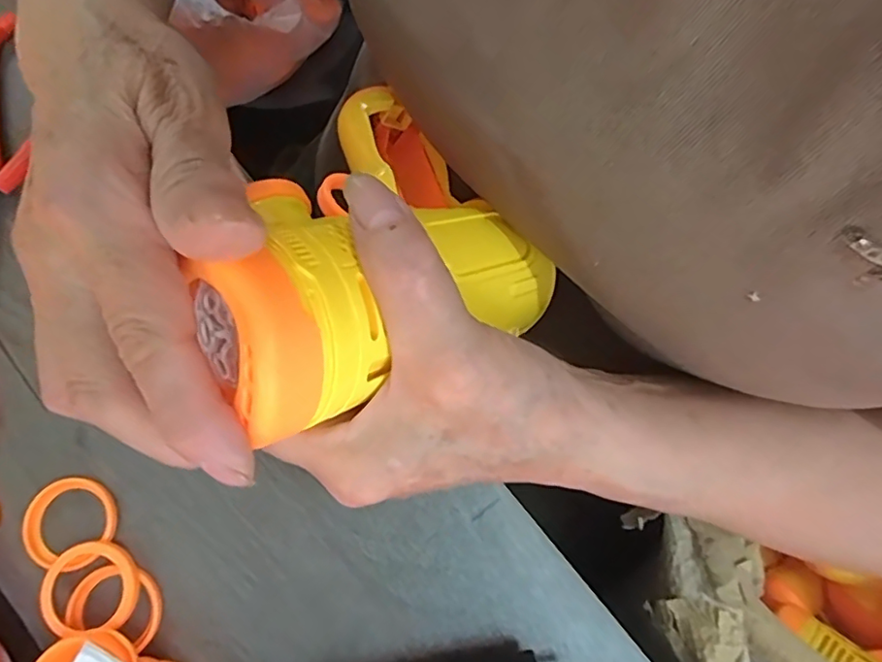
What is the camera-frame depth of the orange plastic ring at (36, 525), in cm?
22.7
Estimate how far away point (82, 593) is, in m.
0.214
